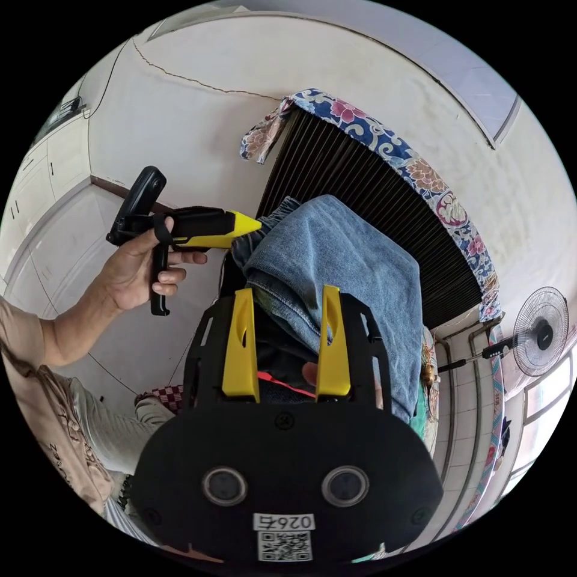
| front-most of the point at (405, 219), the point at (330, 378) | The point at (330, 378). |
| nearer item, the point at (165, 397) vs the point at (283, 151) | The point at (283, 151). |
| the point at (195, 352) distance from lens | 0.07m. |
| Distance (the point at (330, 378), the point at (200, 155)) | 0.92m. |
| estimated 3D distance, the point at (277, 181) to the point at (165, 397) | 1.05m. |
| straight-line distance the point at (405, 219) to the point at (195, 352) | 0.69m. |
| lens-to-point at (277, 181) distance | 0.53m. |
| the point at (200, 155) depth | 0.55m. |
